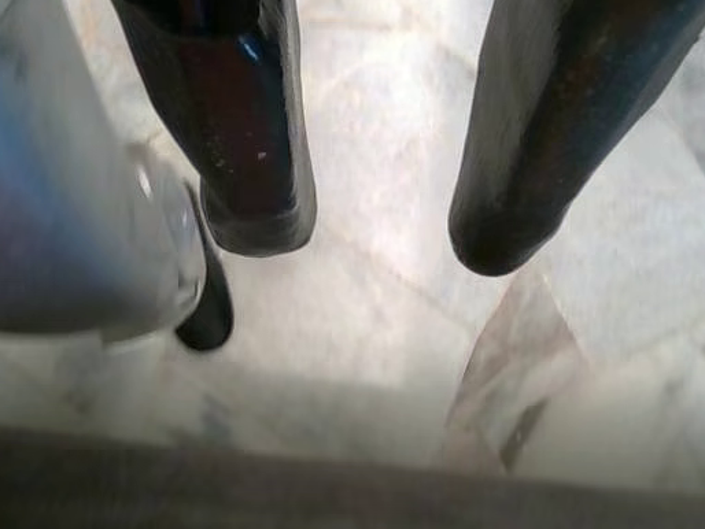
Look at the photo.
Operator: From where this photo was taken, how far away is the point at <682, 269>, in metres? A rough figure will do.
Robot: I'd say 0.71 m.
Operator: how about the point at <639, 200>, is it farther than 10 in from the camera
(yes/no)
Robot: Yes.
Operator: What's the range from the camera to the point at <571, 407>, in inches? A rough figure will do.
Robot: Close to 26 in.
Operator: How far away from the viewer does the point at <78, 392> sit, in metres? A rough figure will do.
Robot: 0.55 m, roughly.
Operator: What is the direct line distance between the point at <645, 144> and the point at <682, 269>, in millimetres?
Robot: Estimated: 169 mm.
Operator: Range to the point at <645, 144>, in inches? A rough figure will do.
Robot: 28 in from the camera.
